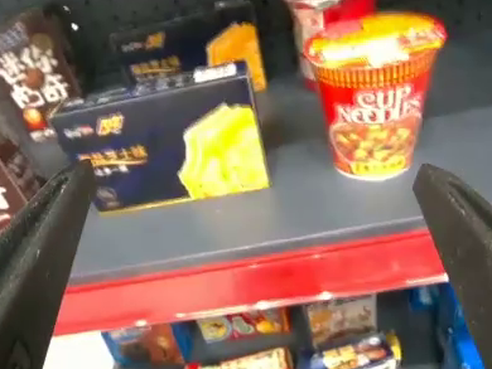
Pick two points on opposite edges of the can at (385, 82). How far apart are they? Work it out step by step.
Actual size: about 12.0 cm
Edges: (368, 16), (408, 167)
Apparent size = sqrt((408 - 368)^2 + (167 - 16)^2) = 156 px
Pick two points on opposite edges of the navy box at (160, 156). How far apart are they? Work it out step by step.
Actual size: about 10.3 cm
Edges: (147, 81), (169, 202)
Apparent size = sqrt((169 - 147)^2 + (202 - 81)^2) = 123 px
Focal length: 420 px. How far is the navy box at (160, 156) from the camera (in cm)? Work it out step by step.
Depth = focal length * actual size / apparent size = 420 * 10.3 / 123 = 35.2 cm
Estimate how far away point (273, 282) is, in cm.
30.4
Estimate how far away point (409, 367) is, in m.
0.594
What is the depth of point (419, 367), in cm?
59.1
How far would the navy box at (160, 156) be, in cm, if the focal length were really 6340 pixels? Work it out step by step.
Depth = focal length * actual size / apparent size = 6340 * 10.3 / 123 = 530.9 cm
